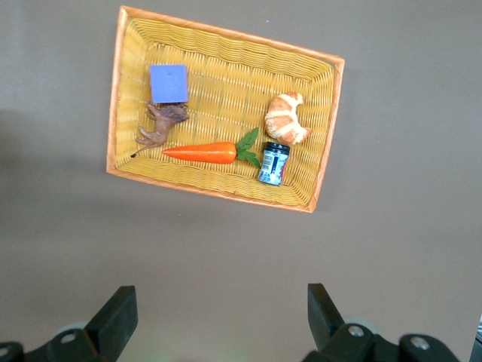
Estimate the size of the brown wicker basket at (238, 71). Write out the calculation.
Real span ≈ 39.4 cm
Opposite edges: (112, 90), (332, 135)
Span in pixels = √((332 − 112)² + (135 − 90)²) = 225 px
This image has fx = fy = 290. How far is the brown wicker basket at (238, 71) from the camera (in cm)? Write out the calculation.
Distance from the camera = focal length × real span / span in pixels = 290 × 39.4 / 225 = 50.8 cm
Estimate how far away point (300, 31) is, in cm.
55.8
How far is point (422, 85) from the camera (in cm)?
58.9
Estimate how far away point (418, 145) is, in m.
0.609
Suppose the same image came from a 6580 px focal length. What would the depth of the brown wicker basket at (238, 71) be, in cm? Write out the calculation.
Distance from the camera = focal length × real span / span in pixels = 6580 × 39.4 / 225 = 1152.2 cm
